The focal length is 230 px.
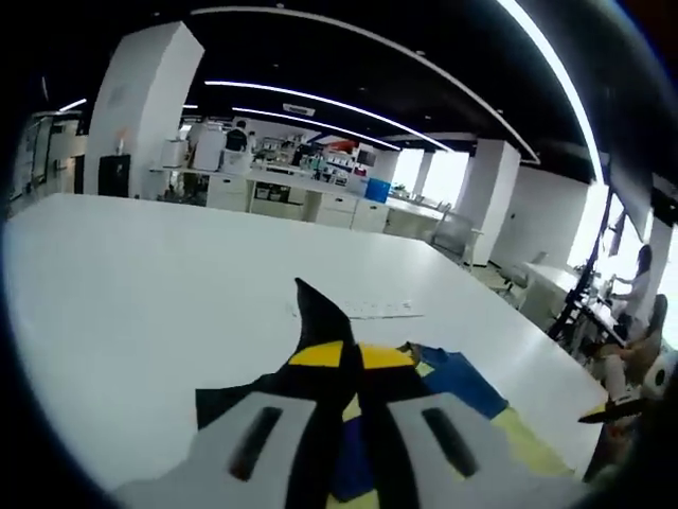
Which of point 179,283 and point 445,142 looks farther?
point 445,142

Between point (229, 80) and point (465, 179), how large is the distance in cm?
557.2

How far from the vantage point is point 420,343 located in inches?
15.07

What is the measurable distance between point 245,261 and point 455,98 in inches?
146.30

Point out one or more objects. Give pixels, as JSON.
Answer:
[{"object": "white table", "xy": [127, 308]}]

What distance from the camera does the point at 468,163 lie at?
4.347 m

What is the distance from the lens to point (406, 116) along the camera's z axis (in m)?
4.126

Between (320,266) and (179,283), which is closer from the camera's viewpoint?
(179,283)

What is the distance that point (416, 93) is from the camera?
295.0 cm

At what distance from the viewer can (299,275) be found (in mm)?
514

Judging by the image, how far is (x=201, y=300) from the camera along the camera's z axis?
328mm

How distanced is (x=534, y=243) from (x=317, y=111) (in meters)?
5.892

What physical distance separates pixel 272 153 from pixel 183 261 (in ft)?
17.897

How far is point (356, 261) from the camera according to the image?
678 millimetres

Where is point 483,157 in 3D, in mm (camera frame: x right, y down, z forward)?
(2554, -1777, 3417)

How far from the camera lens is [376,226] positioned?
8.214ft

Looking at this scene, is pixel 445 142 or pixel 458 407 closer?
pixel 458 407

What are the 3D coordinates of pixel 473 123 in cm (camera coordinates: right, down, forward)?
(229.2, -235.5, 317.3)
